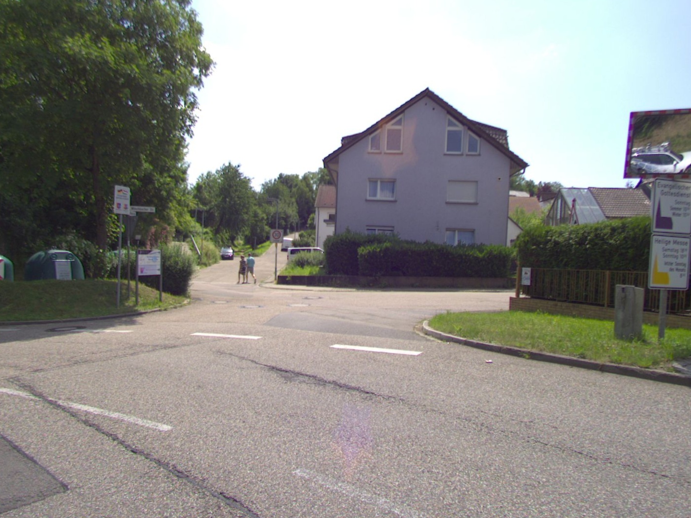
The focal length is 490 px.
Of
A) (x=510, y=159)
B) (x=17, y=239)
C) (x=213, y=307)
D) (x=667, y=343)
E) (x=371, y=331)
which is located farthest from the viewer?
(x=510, y=159)

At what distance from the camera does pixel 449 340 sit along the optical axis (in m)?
8.69

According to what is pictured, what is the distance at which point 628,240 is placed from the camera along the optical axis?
1044cm

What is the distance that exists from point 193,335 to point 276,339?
1818mm

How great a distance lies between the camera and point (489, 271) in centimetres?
2466

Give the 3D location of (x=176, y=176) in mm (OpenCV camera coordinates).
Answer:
(-9008, -4246, 25576)

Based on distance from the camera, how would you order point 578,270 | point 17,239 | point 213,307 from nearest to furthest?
point 578,270, point 213,307, point 17,239

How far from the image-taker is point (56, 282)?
1378cm

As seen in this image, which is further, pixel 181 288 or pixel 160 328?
pixel 181 288

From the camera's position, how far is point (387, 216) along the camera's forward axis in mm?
29751

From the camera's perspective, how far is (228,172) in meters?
76.3

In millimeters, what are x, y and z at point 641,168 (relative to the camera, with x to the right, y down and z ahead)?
(4190, -1247, 7264)

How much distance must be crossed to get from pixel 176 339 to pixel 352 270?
17.9m

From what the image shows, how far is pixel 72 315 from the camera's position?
12.3 metres

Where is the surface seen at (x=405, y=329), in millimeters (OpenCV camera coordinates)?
(1263, 1466, 10508)

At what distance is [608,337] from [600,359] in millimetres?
1241

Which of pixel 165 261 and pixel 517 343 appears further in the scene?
pixel 165 261

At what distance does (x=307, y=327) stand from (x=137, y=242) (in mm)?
16970

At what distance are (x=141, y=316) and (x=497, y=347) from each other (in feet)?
31.8

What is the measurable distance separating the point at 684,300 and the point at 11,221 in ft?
72.3

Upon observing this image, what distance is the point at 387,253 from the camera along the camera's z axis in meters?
24.7

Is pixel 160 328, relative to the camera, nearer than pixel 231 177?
Yes

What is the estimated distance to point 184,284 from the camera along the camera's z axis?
1824cm
